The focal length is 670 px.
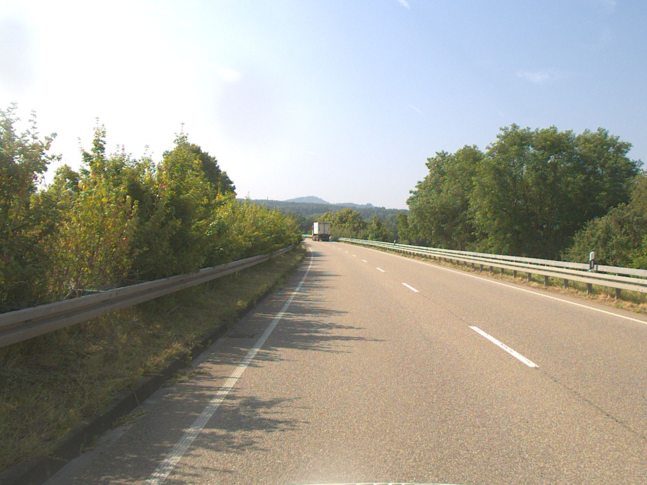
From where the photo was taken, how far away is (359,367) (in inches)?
320

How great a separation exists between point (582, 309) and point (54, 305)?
12412 millimetres

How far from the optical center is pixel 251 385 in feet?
23.5

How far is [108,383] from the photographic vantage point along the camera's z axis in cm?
620

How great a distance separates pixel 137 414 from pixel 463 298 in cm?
1307

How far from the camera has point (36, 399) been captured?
5410 mm

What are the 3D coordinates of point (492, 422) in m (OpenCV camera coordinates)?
(1.45, 1.47, 5.64)

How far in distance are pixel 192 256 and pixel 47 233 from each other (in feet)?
15.6

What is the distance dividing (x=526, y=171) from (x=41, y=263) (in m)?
68.9

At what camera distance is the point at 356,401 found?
6.52m

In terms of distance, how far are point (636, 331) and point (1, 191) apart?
10253 mm

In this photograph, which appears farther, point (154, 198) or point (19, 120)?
point (154, 198)

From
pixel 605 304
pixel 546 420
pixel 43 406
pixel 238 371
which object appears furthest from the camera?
pixel 605 304

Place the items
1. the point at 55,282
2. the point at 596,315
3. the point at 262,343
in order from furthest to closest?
the point at 596,315, the point at 262,343, the point at 55,282

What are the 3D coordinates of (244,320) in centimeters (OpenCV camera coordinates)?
(-149, 142, 1275)

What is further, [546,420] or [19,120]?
[19,120]

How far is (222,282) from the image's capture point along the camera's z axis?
1591cm

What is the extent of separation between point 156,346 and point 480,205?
67.7 meters

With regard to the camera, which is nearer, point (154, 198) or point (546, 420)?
point (546, 420)

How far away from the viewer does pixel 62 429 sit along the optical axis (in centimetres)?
480

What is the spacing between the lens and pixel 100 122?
34.5 ft

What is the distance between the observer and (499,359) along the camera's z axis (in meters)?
8.77

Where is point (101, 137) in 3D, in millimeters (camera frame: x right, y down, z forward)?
(-3473, -1568, 10585)
